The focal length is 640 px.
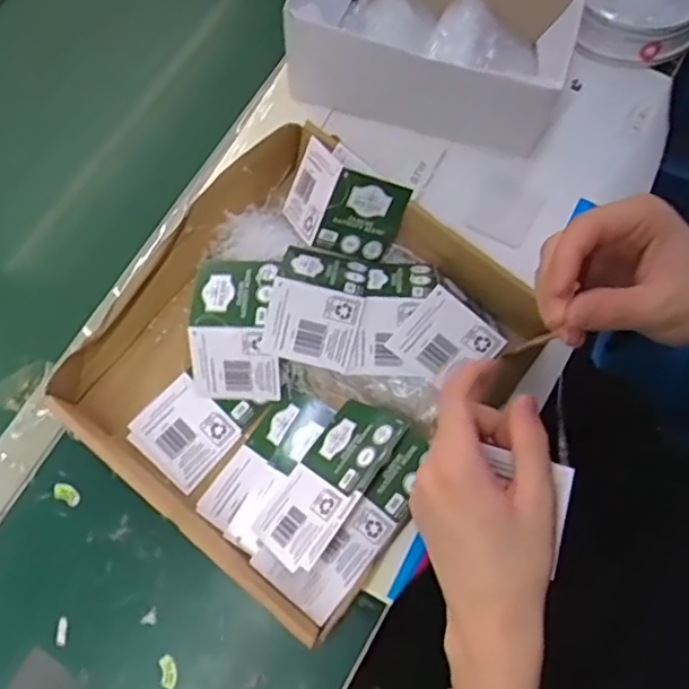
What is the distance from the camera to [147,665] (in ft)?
1.570

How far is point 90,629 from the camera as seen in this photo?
486 millimetres

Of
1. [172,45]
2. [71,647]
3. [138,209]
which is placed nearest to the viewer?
[71,647]

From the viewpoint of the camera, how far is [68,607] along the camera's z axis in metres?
0.491

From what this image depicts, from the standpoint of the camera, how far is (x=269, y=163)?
54.5cm

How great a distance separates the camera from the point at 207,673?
18.76 inches

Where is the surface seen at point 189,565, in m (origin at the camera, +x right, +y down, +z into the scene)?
(-0.120, 0.170, 0.491)

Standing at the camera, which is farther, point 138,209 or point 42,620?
point 138,209

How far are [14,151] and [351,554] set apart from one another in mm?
659

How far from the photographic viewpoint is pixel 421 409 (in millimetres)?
502

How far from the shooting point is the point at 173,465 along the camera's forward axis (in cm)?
50.4

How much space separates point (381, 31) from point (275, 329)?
0.939 ft

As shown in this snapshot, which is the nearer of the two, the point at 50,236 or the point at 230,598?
the point at 230,598

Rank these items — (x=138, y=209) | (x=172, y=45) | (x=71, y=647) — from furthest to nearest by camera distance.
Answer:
(x=138, y=209), (x=172, y=45), (x=71, y=647)

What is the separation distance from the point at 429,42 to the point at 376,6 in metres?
0.056

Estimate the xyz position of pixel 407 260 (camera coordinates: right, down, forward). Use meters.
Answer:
(0.054, -0.072, 0.549)

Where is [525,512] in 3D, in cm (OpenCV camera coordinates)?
(9.6, 8.9, 33.7)

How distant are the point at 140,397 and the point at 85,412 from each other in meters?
0.044

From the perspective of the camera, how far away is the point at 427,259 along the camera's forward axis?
53.1 centimetres

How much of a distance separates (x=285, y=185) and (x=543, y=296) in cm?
32.8

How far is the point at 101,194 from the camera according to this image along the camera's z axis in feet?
2.807

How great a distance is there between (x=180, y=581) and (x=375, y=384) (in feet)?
0.702

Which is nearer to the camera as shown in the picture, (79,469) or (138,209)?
(79,469)
